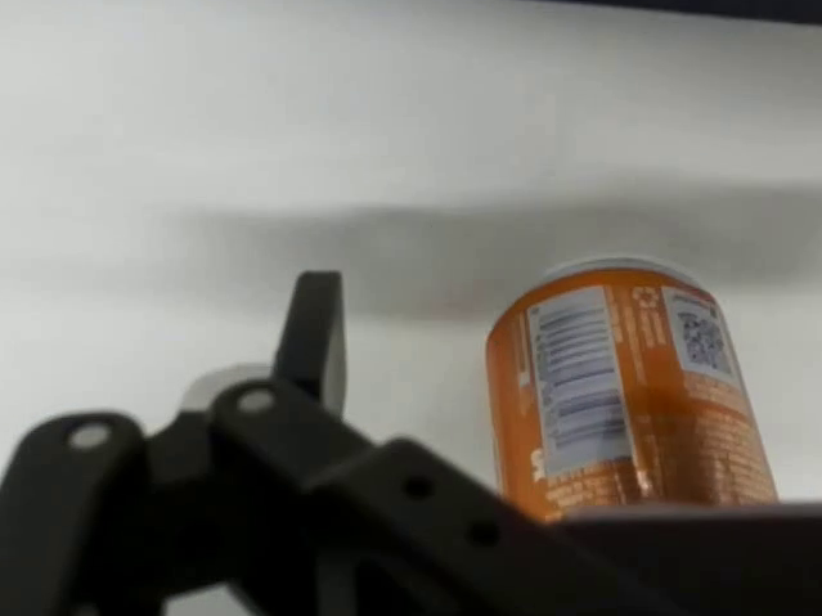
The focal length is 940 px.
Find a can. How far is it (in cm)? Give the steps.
Location: (628, 389)
Opposite edges: (489, 402), (741, 375)
Apparent size = sqrt((741 - 489)^2 + (402 - 375)^2) = 253 px
True size: about 5.8 cm
Depth = focal length * true size / apparent size = 940 * 5.8 / 253 = 21.5 cm
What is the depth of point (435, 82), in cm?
17.7
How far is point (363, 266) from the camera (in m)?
0.21
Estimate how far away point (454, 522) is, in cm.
8.4
